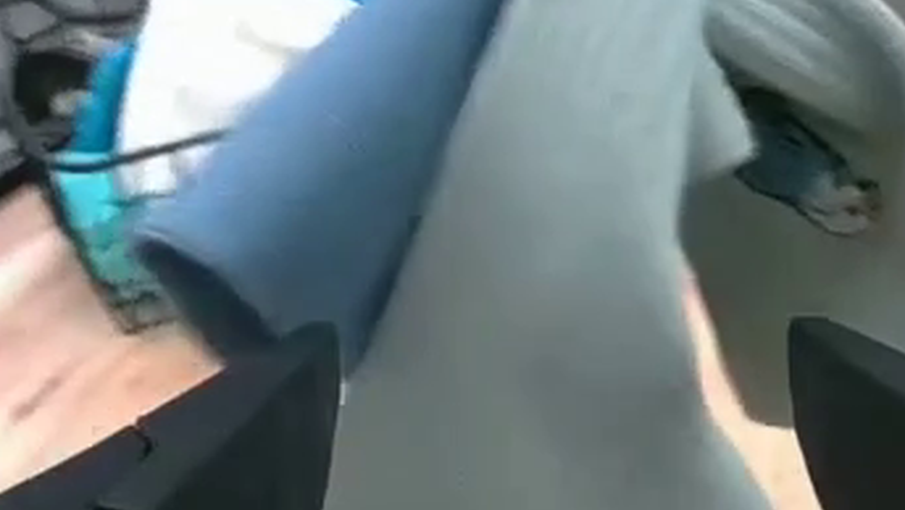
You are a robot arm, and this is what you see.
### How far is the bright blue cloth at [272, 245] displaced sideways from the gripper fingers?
left 4.0 cm

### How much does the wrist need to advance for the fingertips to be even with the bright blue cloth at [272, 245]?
0.9 cm

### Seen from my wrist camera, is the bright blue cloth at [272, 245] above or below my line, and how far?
up 1.2 cm

